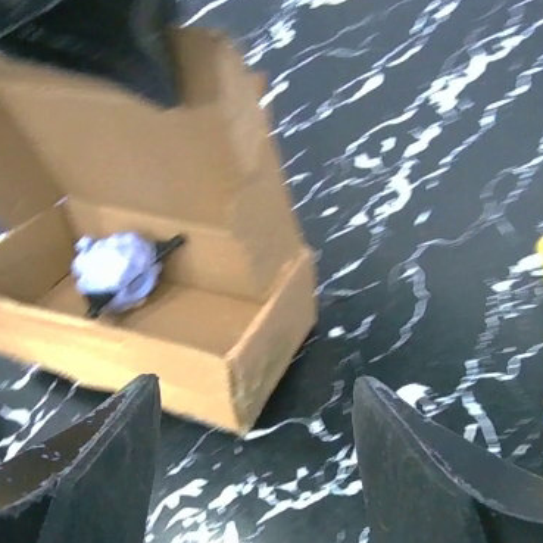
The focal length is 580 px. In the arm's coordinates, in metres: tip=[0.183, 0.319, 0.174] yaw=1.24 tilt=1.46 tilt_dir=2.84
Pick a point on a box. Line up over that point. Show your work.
Box: at (74, 158)
Spot straight below the gripper: (337, 532)
Offset right in the image ≈ -0.124 m
Offset up in the image ≈ 0.192 m
Image right, in the arm's axes = (cos(yaw), sin(yaw)) = (cos(1.24), sin(1.24)) = (0.325, 0.946)
Image up, in the arm's axes = (-sin(yaw), cos(yaw)) = (-0.946, 0.325)
Move = offset right × image right + offset up × image up = -0.124 × (0.325, 0.946) + 0.192 × (-0.946, 0.325) = (-0.222, -0.055) m
Goal = tip + move = (0.183, 0.319) + (-0.222, -0.055) = (-0.039, 0.264) m
Distance to move = √((-0.222)² + (-0.055)²) = 0.229 m
Lined up already (within 0.02 m)? 0.229 ≥ 0.02, so no
